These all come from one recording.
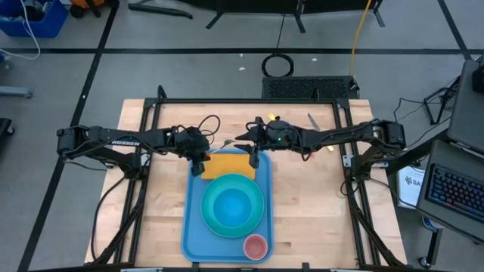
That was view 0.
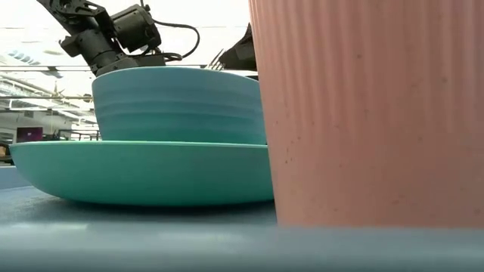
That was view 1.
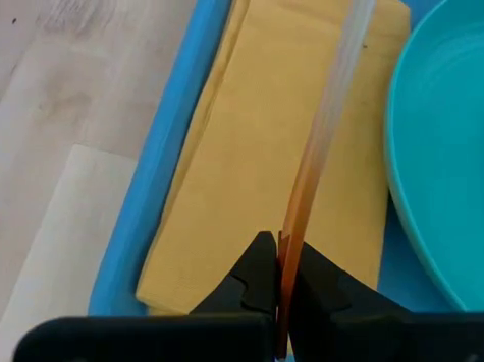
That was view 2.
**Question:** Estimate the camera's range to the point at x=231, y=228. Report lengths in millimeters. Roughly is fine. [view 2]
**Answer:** around 163 mm

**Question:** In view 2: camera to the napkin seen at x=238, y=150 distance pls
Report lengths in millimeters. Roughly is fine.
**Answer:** around 177 mm

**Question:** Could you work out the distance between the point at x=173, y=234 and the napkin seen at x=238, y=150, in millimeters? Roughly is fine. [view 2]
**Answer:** around 56 mm

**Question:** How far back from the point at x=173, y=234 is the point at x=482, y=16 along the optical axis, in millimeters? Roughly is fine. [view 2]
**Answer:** around 60 mm

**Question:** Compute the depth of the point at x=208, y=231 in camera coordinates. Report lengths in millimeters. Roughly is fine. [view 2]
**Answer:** around 160 mm

